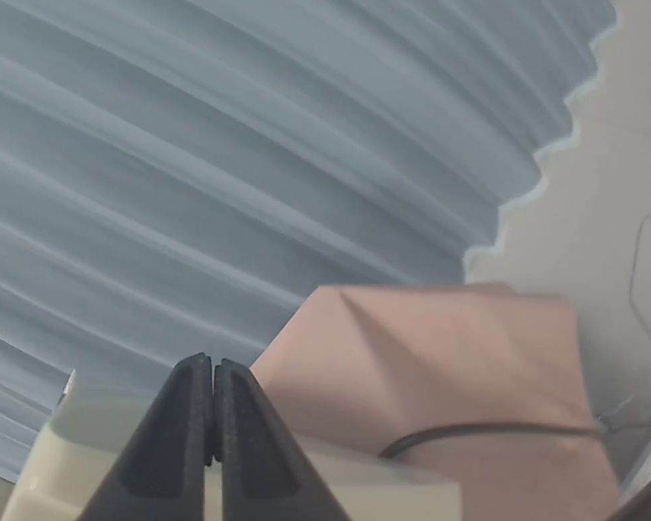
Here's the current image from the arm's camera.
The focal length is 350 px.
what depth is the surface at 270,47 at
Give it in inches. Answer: About 25 inches
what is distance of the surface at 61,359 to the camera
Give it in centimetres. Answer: About 88 centimetres
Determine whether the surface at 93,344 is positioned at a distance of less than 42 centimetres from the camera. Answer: No
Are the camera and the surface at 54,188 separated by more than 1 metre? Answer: No
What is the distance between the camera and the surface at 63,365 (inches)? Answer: About 35 inches
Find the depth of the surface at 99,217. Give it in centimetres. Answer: About 68 centimetres
